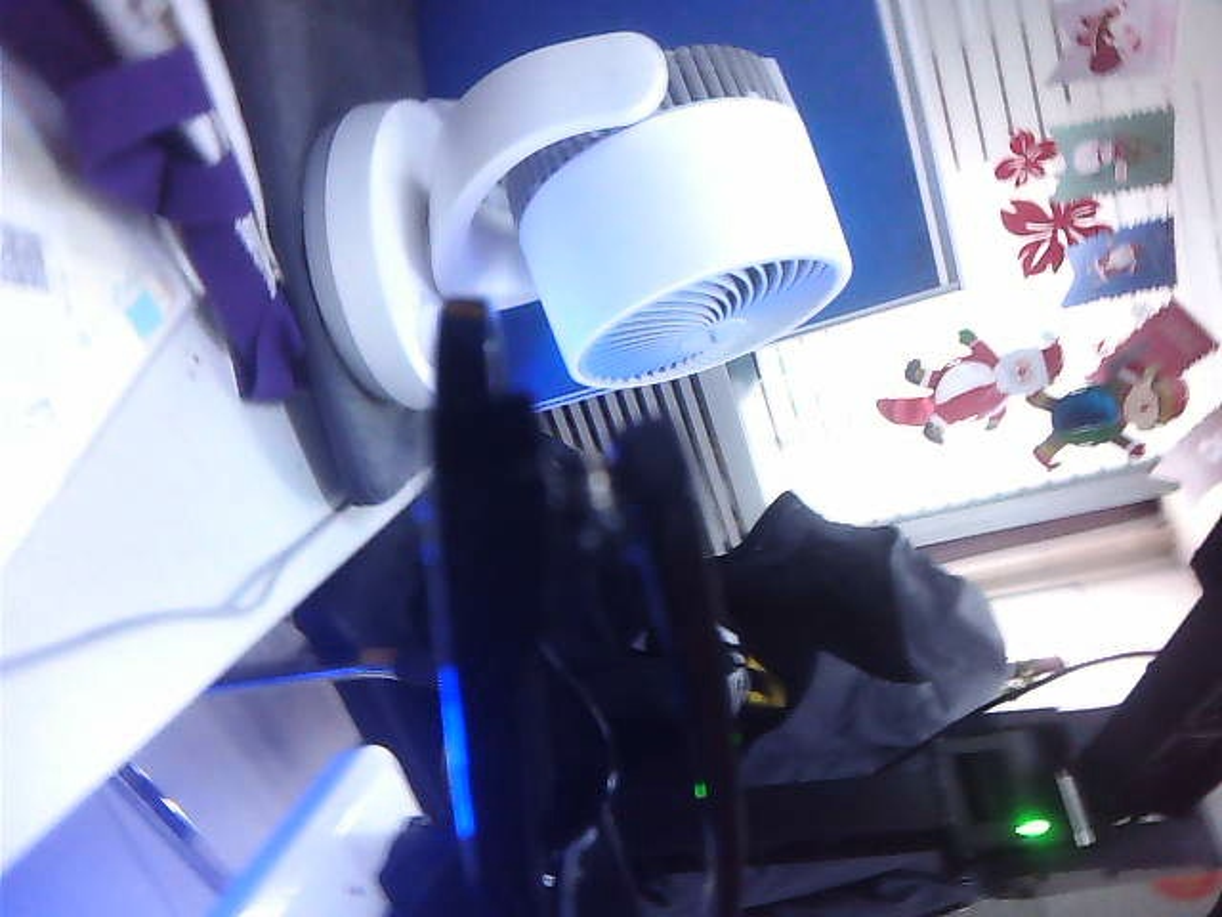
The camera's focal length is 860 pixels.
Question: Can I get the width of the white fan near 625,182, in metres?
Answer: About 0.21 metres.

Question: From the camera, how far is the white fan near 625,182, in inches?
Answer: The camera is 19 inches from the white fan near 625,182.

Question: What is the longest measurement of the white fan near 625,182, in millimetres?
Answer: Maybe 311 millimetres.

